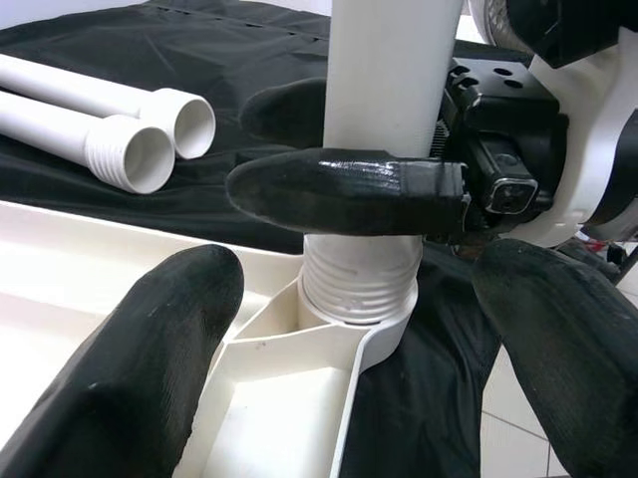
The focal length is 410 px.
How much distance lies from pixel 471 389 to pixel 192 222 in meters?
0.171

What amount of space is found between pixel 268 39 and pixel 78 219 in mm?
389

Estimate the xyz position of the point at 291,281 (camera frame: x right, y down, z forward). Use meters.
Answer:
(-0.014, 0.021, 0.185)

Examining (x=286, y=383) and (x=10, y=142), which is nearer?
(x=286, y=383)

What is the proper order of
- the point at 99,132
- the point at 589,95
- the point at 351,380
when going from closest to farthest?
the point at 589,95, the point at 351,380, the point at 99,132

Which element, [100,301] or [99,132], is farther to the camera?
[99,132]

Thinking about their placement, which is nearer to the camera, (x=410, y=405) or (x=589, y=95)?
(x=589, y=95)

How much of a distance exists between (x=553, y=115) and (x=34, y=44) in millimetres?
512

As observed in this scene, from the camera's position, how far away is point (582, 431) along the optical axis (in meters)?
0.063

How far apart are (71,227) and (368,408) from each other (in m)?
0.159

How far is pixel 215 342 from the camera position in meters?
0.084

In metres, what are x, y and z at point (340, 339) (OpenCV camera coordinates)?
(0.007, 0.040, 0.153)

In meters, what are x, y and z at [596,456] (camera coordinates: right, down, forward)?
(0.042, 0.034, 0.061)

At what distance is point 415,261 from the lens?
144 millimetres

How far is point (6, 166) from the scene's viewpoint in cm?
25.6

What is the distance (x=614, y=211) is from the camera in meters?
0.129

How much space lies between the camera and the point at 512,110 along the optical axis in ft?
0.384

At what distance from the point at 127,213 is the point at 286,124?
0.125 meters

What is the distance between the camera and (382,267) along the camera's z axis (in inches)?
5.43

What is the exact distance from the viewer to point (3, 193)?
241 millimetres

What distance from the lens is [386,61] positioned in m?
0.104

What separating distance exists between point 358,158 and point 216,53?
409mm

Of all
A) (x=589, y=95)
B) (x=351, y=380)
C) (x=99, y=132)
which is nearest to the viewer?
(x=589, y=95)
